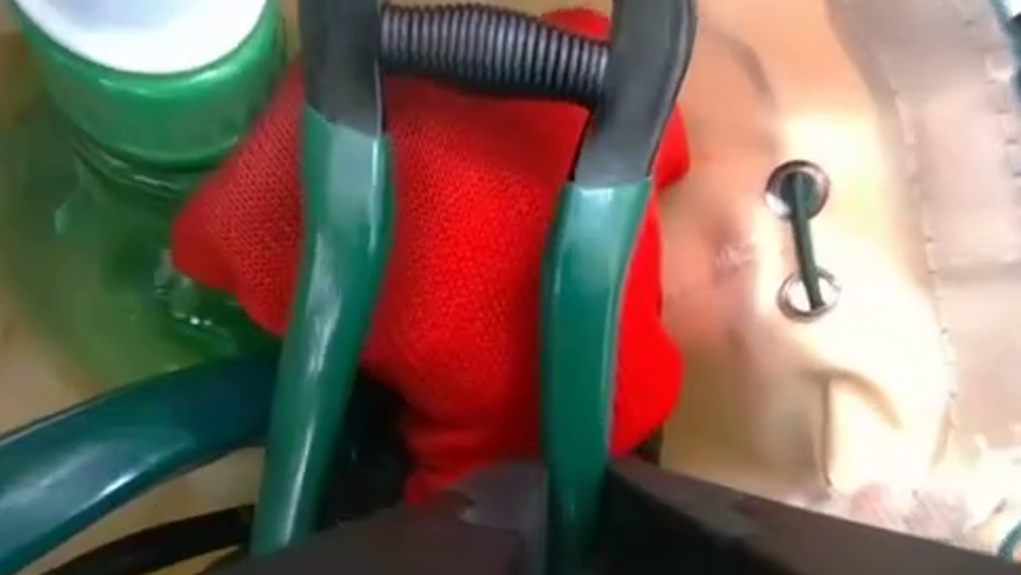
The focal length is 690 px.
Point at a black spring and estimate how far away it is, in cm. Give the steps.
Position in the image: (481, 47)
Edges: (381, 30), (605, 71)
Span in the image = sqrt((605 - 381)^2 + (71 - 30)^2) = 228 px
Real span: about 2.6 cm
Distance = focal length * real span / span in the image = 690 * 2.6 / 228 = 7.9 cm
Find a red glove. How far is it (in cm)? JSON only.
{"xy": [487, 150], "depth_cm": 9.2}
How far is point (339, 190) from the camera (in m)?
0.08
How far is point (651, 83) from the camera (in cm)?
7.9
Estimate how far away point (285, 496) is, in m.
0.09
